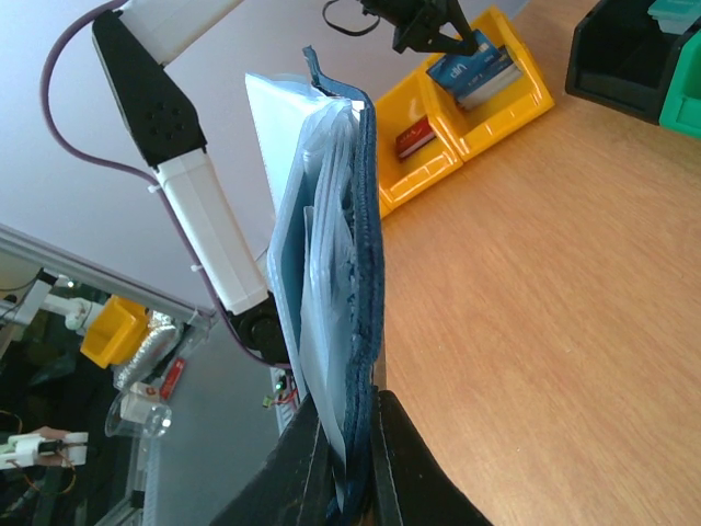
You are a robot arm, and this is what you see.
When the surface at x=61, y=364 and the surface at x=22, y=317 are compared by camera distance, the farther is the surface at x=61, y=364.
The surface at x=699, y=284 is at a depth of 33.2 centimeters.
The surface at x=537, y=29 appears at a camera distance of 59.5 centimeters.
The distance from the camera to the surface at x=191, y=346 is 92.9 centimeters.
The nearer to the camera, of the surface at x=684, y=61 and the surface at x=134, y=194, is the surface at x=684, y=61.
